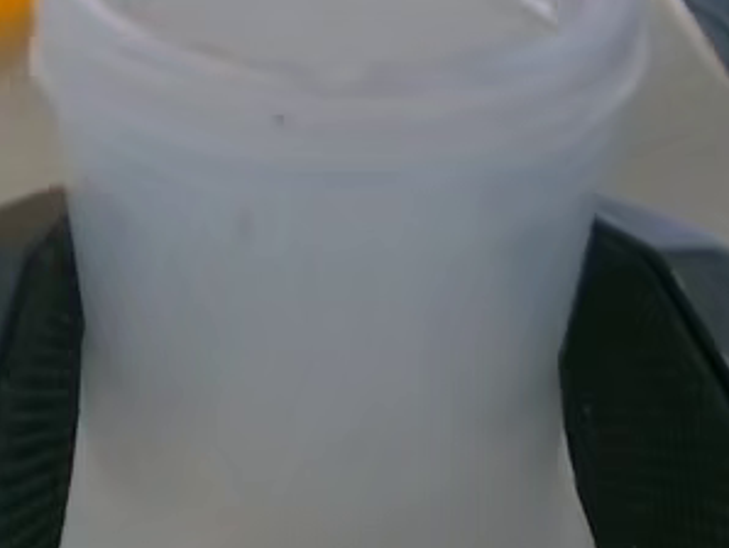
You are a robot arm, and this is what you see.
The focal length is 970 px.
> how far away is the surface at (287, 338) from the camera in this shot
7.8 centimetres.
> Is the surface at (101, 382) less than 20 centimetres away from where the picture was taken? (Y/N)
Y.
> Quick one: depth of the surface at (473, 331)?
8.1 centimetres.
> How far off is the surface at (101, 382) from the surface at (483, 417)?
3.4 centimetres.
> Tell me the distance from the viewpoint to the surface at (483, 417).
8.8 centimetres.
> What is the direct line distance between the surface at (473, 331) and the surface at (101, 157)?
3.3 centimetres.
